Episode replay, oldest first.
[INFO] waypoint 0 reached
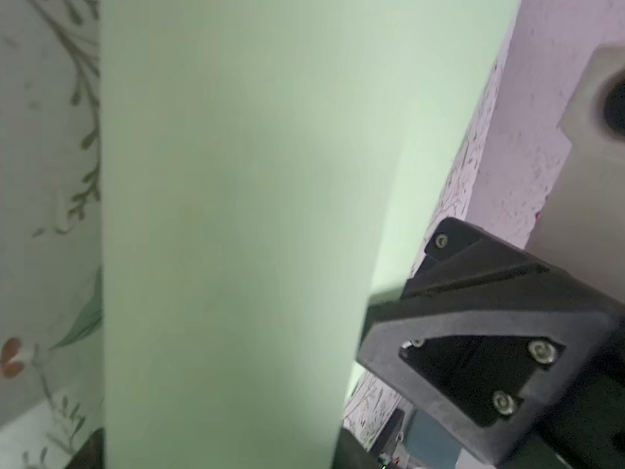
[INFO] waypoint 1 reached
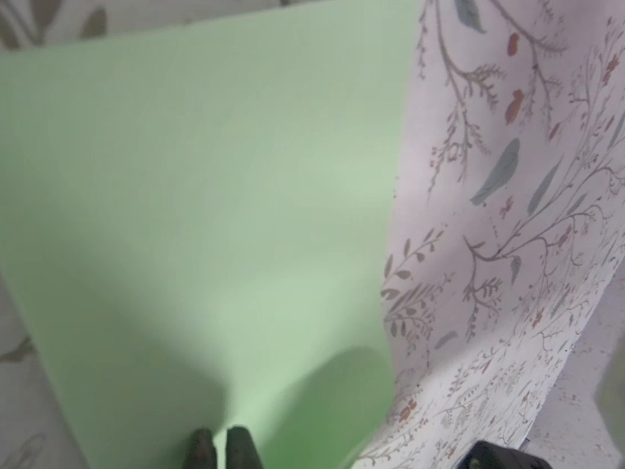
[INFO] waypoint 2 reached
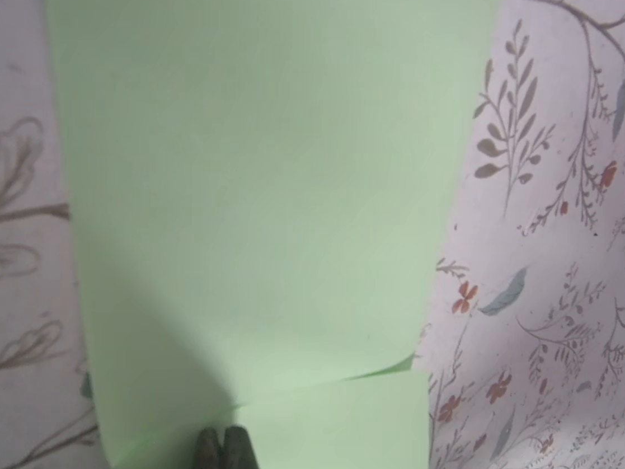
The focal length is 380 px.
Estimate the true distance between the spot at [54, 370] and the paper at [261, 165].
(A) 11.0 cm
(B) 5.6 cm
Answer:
(B) 5.6 cm
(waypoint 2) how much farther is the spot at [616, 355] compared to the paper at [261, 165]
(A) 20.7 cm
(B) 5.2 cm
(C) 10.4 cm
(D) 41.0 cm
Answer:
(A) 20.7 cm
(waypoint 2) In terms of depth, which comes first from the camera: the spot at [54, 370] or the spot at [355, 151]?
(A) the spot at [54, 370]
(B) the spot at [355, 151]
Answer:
(A) the spot at [54, 370]
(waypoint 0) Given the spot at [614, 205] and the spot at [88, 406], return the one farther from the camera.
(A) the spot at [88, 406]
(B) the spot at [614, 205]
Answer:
(B) the spot at [614, 205]
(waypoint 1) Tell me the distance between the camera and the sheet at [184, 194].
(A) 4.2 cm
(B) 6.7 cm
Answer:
(B) 6.7 cm
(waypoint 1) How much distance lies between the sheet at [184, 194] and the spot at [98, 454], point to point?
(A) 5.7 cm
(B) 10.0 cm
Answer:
(A) 5.7 cm
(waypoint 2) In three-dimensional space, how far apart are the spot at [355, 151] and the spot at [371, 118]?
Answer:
0.8 cm
